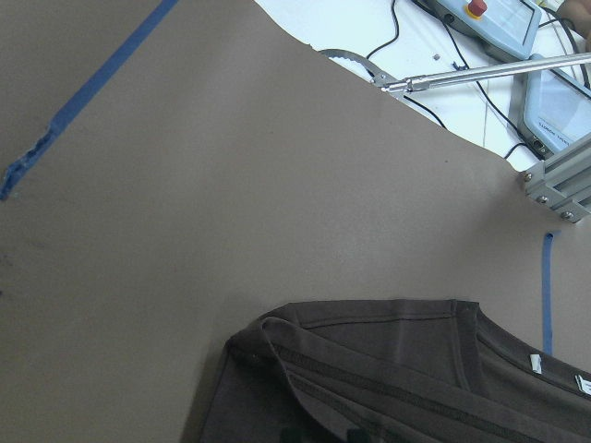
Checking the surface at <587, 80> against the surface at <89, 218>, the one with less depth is the surface at <89, 218>.
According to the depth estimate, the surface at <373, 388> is 27.5 centimeters from the camera.
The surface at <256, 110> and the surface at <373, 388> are 22.0 centimeters apart.
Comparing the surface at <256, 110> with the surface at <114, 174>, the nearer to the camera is the surface at <114, 174>.
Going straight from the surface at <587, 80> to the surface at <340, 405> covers 88.0 centimeters.
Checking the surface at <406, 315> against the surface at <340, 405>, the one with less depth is the surface at <340, 405>.
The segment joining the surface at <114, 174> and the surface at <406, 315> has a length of 22.1 centimeters.
